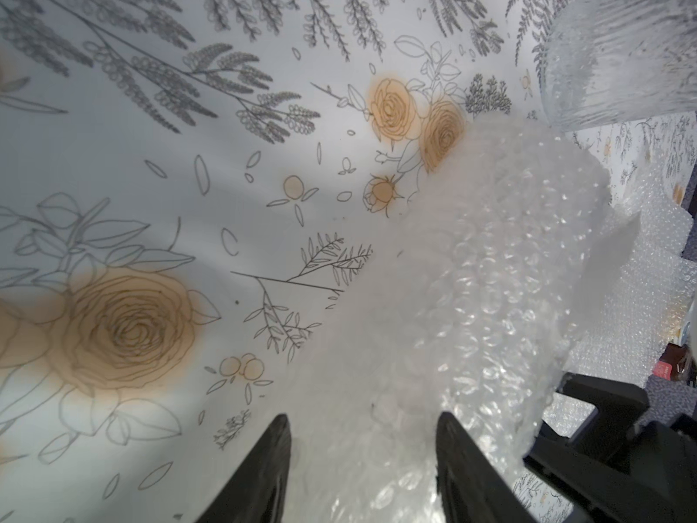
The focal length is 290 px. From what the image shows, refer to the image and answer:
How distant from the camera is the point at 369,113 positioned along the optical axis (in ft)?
0.46

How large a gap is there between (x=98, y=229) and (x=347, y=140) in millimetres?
98

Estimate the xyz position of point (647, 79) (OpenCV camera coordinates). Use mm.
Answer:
(180, -103, 169)

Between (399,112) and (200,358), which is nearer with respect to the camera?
(200,358)

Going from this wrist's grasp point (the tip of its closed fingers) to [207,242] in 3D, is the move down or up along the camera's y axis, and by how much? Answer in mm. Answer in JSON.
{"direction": "up", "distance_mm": 57}

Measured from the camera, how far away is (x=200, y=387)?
121 mm

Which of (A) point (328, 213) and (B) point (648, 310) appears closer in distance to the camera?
(A) point (328, 213)

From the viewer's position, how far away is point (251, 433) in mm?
137

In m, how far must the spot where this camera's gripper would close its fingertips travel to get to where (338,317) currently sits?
0.06

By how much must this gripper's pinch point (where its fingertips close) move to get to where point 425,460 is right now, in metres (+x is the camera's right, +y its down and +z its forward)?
(0.023, 0.015, 0.006)

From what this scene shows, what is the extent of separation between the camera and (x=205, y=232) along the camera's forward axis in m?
0.11

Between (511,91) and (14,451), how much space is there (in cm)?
28.6

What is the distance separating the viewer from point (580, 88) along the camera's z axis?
7.92 inches

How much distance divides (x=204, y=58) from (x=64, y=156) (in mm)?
51

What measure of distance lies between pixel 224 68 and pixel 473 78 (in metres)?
0.14

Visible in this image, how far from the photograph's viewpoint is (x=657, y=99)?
0.17 meters

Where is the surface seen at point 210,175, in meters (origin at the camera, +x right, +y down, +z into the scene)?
(-0.050, -0.030, 0.109)

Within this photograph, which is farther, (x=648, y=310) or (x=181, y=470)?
(x=648, y=310)

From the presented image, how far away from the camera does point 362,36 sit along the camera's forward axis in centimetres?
13.1

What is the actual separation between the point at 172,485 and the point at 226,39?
0.16 meters

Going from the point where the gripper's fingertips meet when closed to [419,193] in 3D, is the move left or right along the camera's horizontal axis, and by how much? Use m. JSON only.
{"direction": "right", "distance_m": 0.037}

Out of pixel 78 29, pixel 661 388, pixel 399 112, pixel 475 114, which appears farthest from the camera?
pixel 661 388

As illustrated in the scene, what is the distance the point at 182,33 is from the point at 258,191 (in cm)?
5.2

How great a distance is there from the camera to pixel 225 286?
11.9 cm

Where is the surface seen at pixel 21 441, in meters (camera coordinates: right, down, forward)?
(-0.101, 0.052, 0.096)

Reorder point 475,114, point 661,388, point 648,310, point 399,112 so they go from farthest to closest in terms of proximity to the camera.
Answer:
point 661,388 > point 648,310 > point 475,114 > point 399,112

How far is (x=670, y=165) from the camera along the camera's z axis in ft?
1.44
